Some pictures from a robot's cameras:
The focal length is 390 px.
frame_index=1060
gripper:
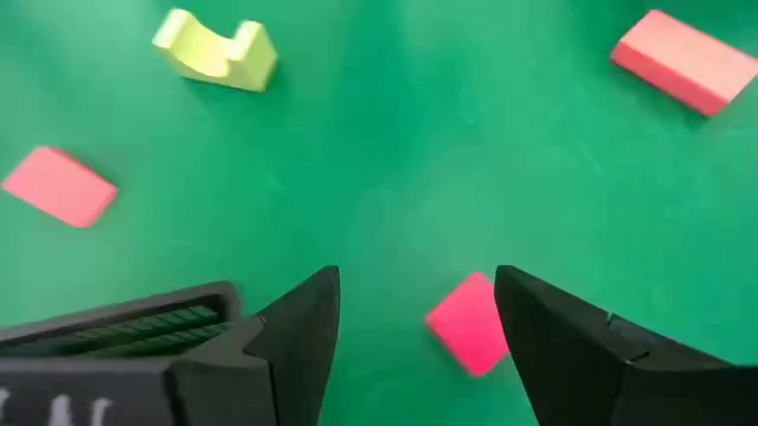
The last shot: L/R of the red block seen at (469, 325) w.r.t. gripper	Right.
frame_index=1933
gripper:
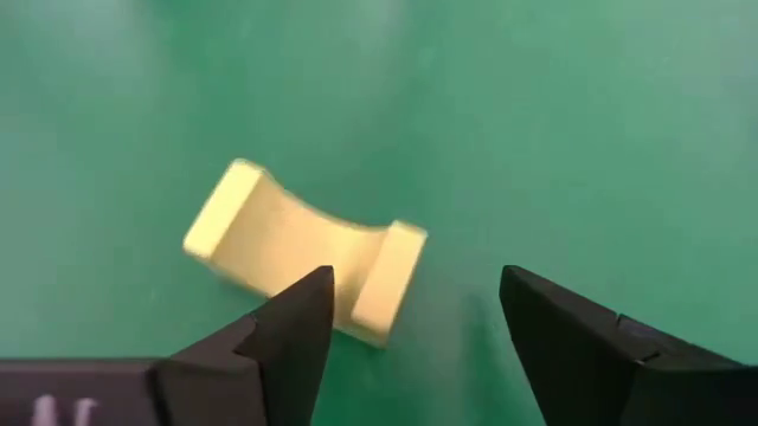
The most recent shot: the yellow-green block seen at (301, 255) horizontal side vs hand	Left.
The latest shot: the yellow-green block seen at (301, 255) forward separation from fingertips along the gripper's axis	9 mm.
